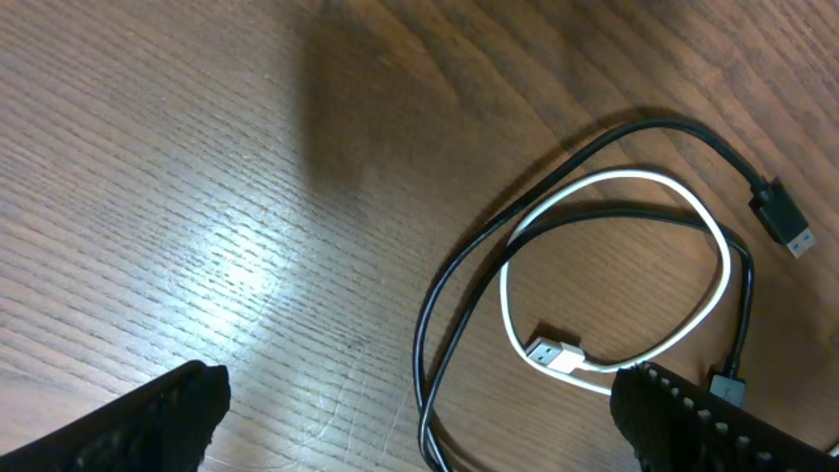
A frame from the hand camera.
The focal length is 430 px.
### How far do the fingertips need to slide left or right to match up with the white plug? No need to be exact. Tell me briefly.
Just about 66 mm right.

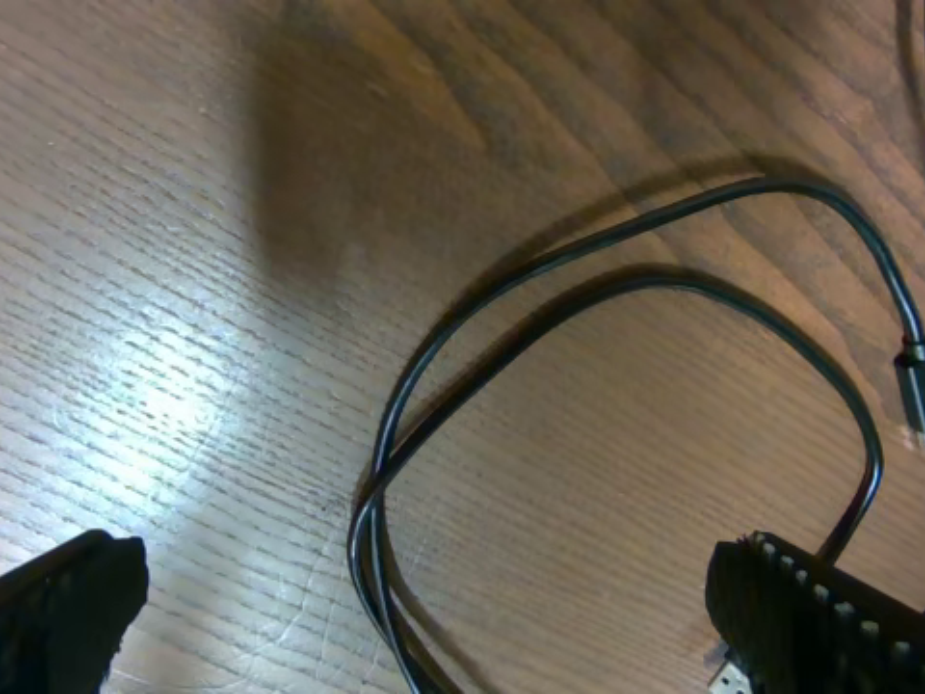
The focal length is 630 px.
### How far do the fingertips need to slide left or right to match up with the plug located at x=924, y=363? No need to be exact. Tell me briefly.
Just about 161 mm right.

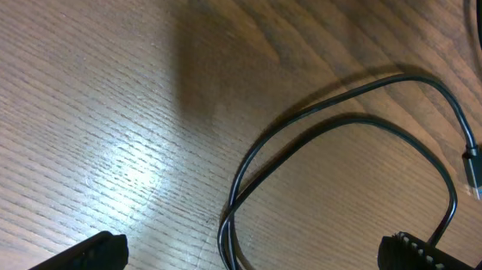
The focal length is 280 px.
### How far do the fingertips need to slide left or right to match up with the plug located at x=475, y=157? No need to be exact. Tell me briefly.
Just about 161 mm right.

